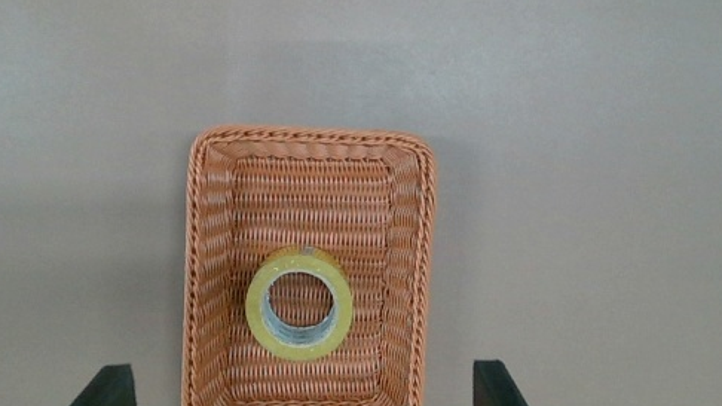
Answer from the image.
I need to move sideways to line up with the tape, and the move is 4.5 cm to the left.
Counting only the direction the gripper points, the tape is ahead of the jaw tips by 41.2 cm.
